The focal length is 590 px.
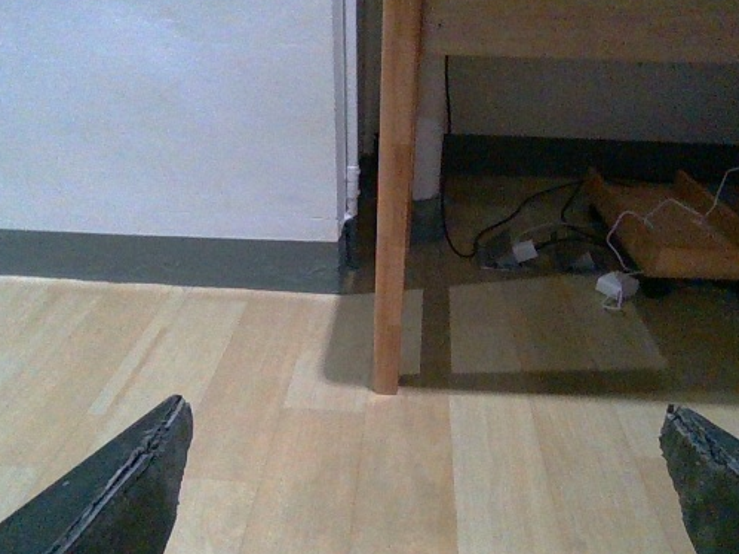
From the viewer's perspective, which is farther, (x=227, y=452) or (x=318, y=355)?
(x=318, y=355)

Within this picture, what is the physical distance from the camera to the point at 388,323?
82.8 centimetres

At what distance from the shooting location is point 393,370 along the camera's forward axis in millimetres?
869

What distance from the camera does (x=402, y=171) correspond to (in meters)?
0.743

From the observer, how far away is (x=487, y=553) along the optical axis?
0.647m

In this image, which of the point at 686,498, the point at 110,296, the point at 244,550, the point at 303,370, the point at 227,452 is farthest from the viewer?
the point at 110,296

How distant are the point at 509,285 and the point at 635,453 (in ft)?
1.475

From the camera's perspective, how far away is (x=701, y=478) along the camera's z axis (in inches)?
3.46

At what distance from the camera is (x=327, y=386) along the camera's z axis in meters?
0.898

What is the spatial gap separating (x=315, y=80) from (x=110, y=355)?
0.542 meters

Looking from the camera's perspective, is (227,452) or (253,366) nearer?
(227,452)

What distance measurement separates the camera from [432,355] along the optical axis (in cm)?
96.8

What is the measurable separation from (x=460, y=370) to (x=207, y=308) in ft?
1.533

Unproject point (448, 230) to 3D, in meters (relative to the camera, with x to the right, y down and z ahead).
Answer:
(0.182, -0.104, 1.361)

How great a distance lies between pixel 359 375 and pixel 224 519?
0.312 metres

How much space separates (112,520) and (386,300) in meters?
0.739

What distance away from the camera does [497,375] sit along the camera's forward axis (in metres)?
0.930

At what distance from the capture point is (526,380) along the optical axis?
3.008ft

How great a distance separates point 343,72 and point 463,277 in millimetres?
467

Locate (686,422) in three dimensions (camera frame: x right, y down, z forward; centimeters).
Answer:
(5.1, 2.4, 9.4)

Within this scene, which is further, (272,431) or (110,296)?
(110,296)

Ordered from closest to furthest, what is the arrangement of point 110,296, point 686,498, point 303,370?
point 686,498, point 303,370, point 110,296

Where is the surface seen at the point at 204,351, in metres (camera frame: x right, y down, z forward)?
(-0.269, 0.121, 0.961)
